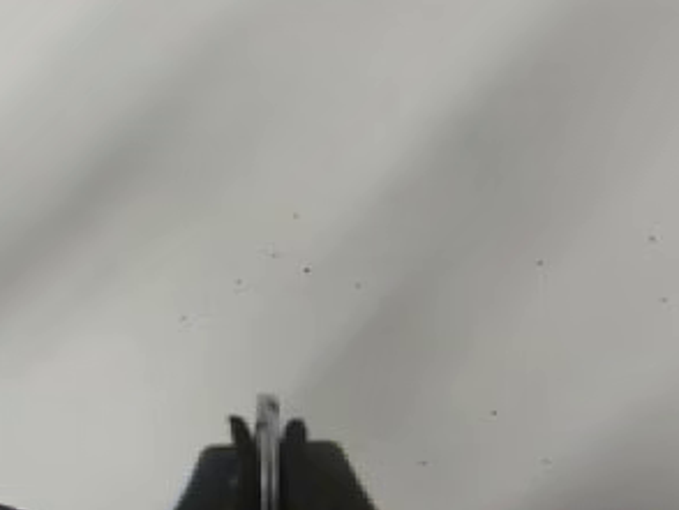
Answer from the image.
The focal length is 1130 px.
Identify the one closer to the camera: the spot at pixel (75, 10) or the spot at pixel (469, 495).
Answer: the spot at pixel (469, 495)
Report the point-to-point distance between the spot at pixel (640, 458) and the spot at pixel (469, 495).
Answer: 4.6 centimeters
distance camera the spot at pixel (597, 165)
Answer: 33.4 centimeters
